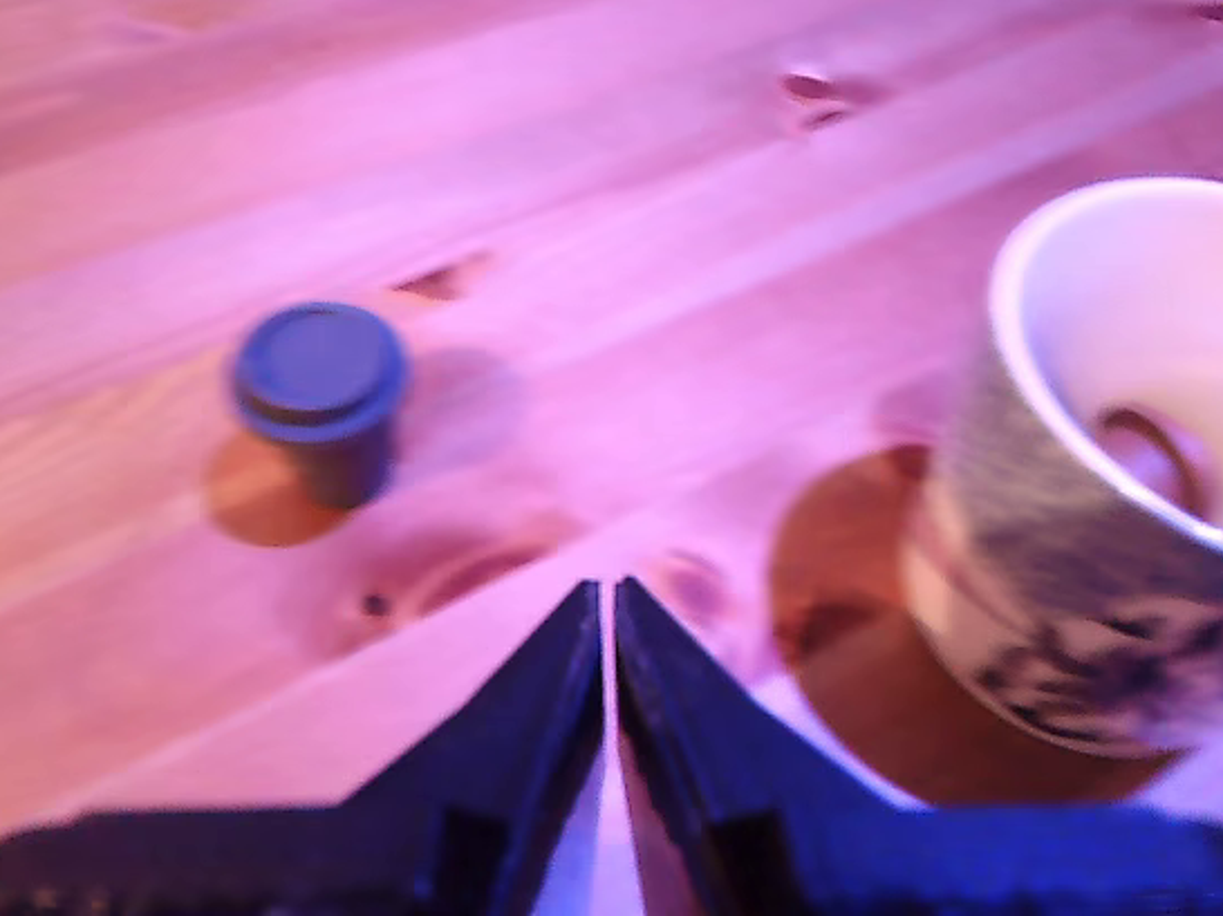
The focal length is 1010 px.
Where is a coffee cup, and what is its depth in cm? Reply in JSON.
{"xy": [1098, 603], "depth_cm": 15.8}
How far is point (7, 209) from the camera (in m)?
0.286
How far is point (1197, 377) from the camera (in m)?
0.204
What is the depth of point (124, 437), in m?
0.239
